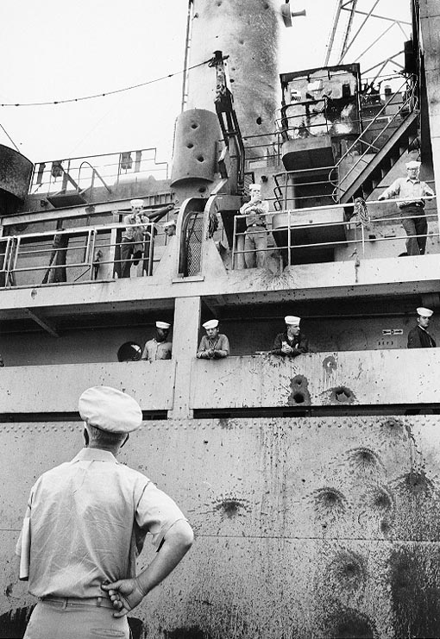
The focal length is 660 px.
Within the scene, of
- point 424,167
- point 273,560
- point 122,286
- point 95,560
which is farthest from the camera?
point 424,167

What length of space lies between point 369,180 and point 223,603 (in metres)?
7.78

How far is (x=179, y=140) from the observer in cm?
1416

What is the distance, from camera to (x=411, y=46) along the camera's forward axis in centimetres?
1341

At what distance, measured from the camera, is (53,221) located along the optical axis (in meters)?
14.9

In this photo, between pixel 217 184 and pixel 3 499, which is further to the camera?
pixel 217 184

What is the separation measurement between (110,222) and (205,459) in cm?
763

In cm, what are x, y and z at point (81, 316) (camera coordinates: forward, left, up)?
(1080, 227, 4)

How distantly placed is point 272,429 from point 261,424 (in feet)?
0.47

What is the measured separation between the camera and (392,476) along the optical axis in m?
7.68

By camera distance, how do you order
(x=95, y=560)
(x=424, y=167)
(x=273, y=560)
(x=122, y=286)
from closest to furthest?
(x=95, y=560) < (x=273, y=560) < (x=122, y=286) < (x=424, y=167)

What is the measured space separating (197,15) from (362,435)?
15039mm

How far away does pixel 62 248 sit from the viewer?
10.5 m

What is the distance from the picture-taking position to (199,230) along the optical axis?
11.1 meters

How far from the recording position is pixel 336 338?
10.1 m

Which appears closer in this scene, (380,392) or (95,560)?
(95,560)

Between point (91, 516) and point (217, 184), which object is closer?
point (91, 516)

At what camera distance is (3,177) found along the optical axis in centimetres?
1570

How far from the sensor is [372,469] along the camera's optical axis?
7754 mm

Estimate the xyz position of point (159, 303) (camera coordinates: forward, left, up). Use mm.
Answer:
(9930, 918, 234)

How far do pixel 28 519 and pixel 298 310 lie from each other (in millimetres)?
7814

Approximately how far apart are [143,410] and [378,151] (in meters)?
7.06

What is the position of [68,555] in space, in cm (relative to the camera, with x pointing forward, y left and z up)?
(260, 60, -93)
